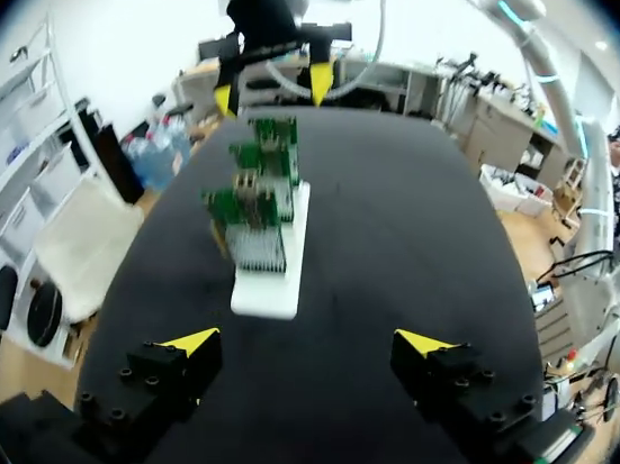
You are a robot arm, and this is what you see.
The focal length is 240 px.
Q: Could you check if pixel (441, 352) is closer to the camera than 100 millimeters?
1: No
2: Yes
A: 2
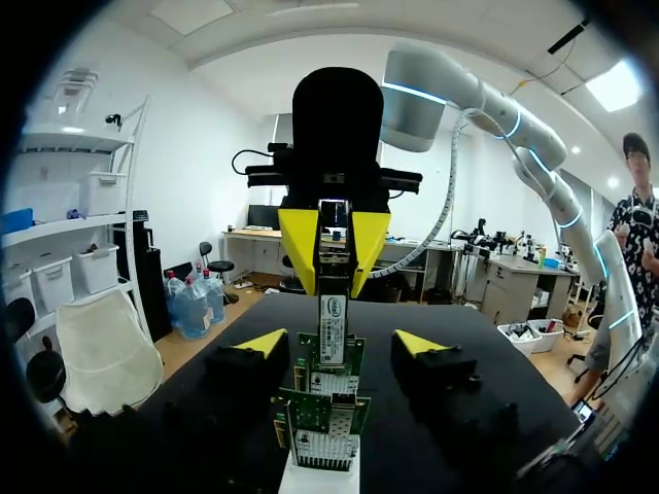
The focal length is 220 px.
Q: Could you check if pixel (189, 265) is closer to the camera than 3700 millimeters?
1: No
2: Yes
A: 2
